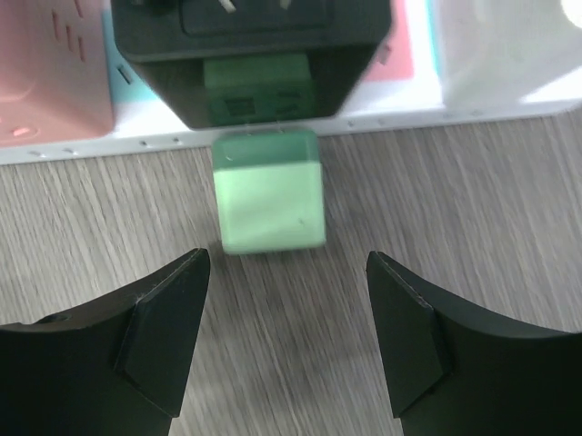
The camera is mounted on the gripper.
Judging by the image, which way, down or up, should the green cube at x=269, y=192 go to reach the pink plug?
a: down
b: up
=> b: up
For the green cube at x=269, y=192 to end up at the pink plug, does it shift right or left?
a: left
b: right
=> a: left
